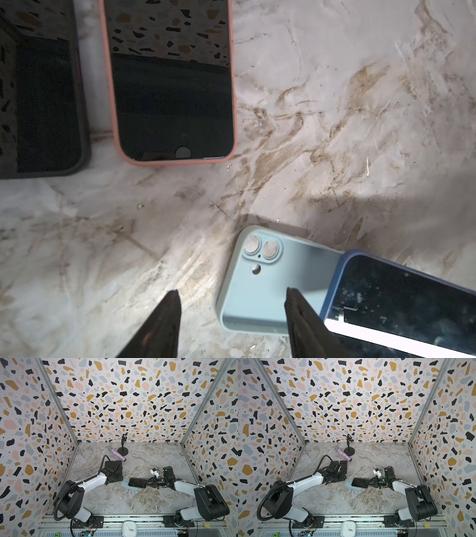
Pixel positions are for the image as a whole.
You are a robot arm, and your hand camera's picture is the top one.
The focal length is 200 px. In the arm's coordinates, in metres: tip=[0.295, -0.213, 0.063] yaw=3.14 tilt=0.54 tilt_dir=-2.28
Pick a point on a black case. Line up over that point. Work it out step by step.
Black case: at (15, 93)
Going straight down, the gripper lands at: (204, 259)
Gap right in the image ≈ -0.094 m
Gap up in the image ≈ 0.094 m
Image right, in the arm's axes = (cos(yaw), sin(yaw)) = (cos(3.14), sin(3.14)) = (-1.000, 0.002)
Image up, in the arm's axes = (-sin(yaw), cos(yaw)) = (-0.002, -1.000)
Move = gap right × image right + gap up × image up = -0.094 × (-1.000, 0.002) + 0.094 × (-0.002, -1.000) = (0.094, -0.094) m
New position = tip + move = (0.295, -0.213) + (0.094, -0.094) = (0.389, -0.307) m
Length of the move = √(0.094² + (-0.094)²) = 0.133 m
Already lined up (within 0.02 m)? 0.133 ≥ 0.02, so no
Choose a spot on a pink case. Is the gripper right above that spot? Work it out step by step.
Pink case: at (173, 81)
Going straight down, the gripper lands at: (204, 259)
Gap right in the image ≈ -0.021 m
Gap up in the image ≈ 0.109 m
Image right, in the arm's axes = (cos(yaw), sin(yaw)) = (cos(3.14), sin(3.14)) = (-1.000, 0.002)
Image up, in the arm's axes = (-sin(yaw), cos(yaw)) = (-0.002, -1.000)
Move = gap right × image right + gap up × image up = -0.021 × (-1.000, 0.002) + 0.109 × (-0.002, -1.000) = (0.021, -0.109) m
New position = tip + move = (0.295, -0.213) + (0.021, -0.109) = (0.316, -0.322) m
Length of the move = √(0.021² + (-0.109)²) = 0.111 m
Lined up (within 0.02 m)? 0.111 ≥ 0.02, so no
